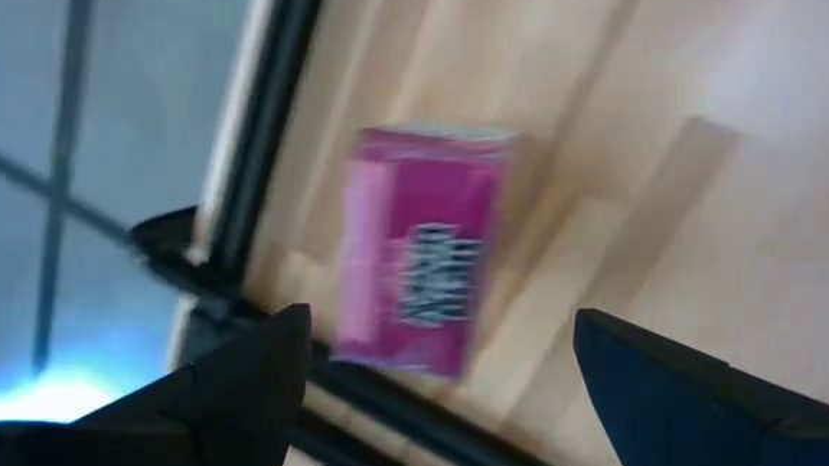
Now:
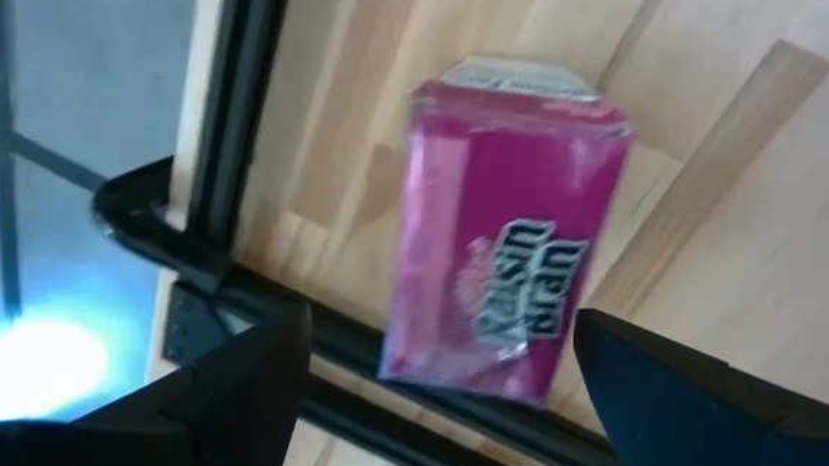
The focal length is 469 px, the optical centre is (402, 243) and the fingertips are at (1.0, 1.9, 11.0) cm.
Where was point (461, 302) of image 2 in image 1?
[389, 290]
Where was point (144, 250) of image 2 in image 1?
[169, 275]
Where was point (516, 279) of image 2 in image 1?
[429, 270]
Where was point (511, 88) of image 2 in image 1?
[431, 132]
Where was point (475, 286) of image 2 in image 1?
[398, 276]
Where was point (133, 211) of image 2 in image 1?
[162, 244]
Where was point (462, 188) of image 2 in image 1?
[390, 200]
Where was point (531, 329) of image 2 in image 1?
[443, 312]
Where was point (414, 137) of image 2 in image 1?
[355, 163]
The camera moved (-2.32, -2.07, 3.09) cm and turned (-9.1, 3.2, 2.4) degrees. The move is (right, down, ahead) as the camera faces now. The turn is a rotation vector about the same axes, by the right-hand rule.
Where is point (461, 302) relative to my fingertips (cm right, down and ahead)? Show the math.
In image 1: (389, 290)
Lens distortion: small
With the camera's turn undone = (389, 290) rotated by (9.1, -3.2, -2.4) degrees = (363, 216)
Disparity in x = 363 - 461 = -98 px
Pixels from centre = 363 - 402 = -39 px
Depth = (focal length * move right - pixels from centre * move ahead) / disparity = (469 * (-2.32) - (-39) * 3.09) / (-98) = (-1088.08 - (-120.51)) / (-98) = -967.57 / (-98) = 9.9 cm
Right of the camera = (x - centre x) * depth / focal length = (461 - 402) * 9.9 / 469 = 1.2 cm
Down from the camera = (y - centre y) * depth / focal length = (302 - 243) * 9.9 / 469 = 1.2 cm
From the fingertips = (right, down, depth) - fingertips = (1.2, 1.2, 9.9) - (1.0, 1.9, 11.0) = (0.2, -0.7, -1.1) cm
Would closing now pinch that exact spot? yes
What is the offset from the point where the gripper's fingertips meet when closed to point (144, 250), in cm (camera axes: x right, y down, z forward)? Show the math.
In image 1: (169, 275)
Lens distortion: small
With the camera's turn undone = (169, 275) rotated by (9.1, -3.2, -2.4) degrees = (135, 211)
Disparity in y = 211 - 250 = -39 px
Pixels from centre = 211 - 243 = -32 px
Depth = (focal length * move down - pixels from centre * move ahead) / disparity = (469 * (-2.07) - (-32) * 3.09) / (-39) = (-970.83 - (-98.88)) / (-39) = -871.95 / (-39) = 22.4 cm
Right of the camera = (x - centre x) * depth / focal length = (144 - 402) * 22.4 / 469 = -12.3 cm
Down from the camera = (y - centre y) * depth / focal length = (250 - 243) * 22.4 / 469 = 0.3 cm
From the fingertips = (right, down, depth) - fingertips = (-12.3, 0.3, 22.4) - (1.0, 1.9, 11.0) = (-13.3, -1.6, 11.4) cm
Would closing now pinch that exact spot? no
